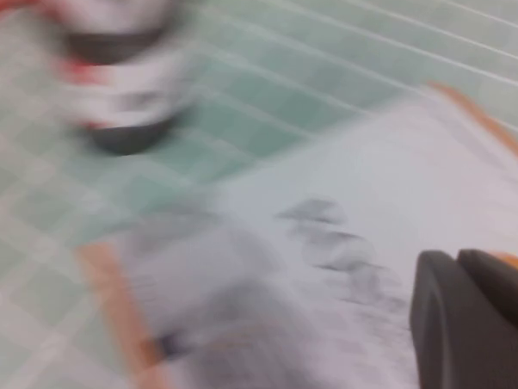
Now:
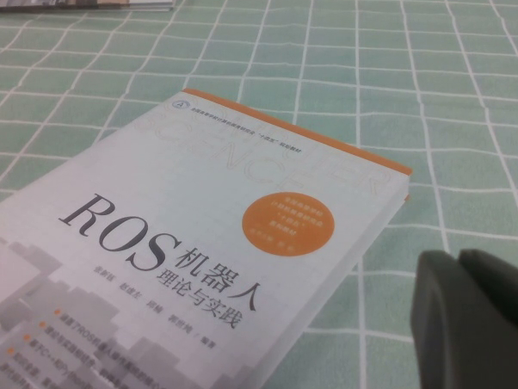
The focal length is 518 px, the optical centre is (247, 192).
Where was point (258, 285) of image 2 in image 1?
hidden
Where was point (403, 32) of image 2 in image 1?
out of view
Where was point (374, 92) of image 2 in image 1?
out of view
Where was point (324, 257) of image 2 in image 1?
hidden
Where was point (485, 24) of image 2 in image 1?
out of view
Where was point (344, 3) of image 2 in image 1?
out of view
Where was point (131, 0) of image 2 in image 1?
out of view
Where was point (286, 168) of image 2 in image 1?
[489, 223]
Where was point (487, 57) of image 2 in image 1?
out of view
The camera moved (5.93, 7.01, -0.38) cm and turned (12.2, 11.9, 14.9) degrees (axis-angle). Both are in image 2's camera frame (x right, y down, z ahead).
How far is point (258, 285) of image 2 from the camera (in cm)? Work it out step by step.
In image 1: hidden, so can't triangulate
Estimated depth ≈ 25.2 cm
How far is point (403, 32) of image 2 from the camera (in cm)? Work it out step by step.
In image 1: out of view, so can't triangulate
Estimated depth ≈ 49.3 cm
